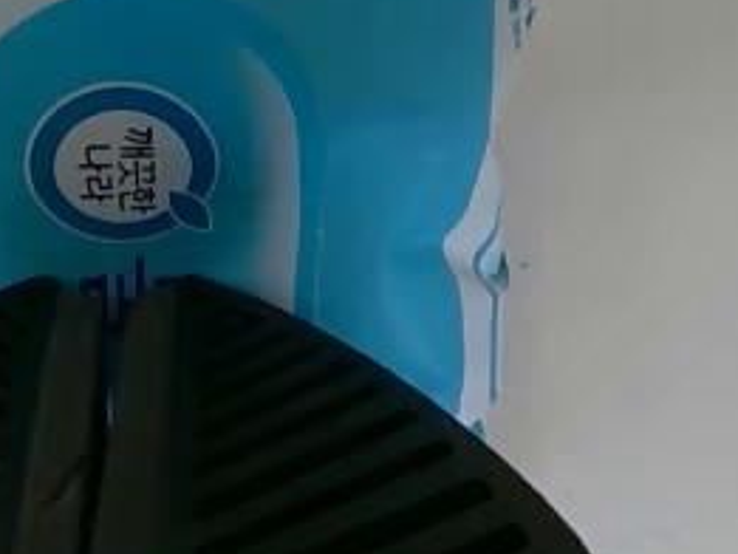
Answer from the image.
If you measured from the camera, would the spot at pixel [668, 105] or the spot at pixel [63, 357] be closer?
spot at pixel [63, 357]
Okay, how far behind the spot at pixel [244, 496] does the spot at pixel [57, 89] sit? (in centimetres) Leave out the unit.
2.0
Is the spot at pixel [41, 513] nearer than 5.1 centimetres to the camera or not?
No
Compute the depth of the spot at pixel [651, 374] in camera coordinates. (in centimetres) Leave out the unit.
17.4
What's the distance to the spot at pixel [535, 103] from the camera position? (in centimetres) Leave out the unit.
15.6
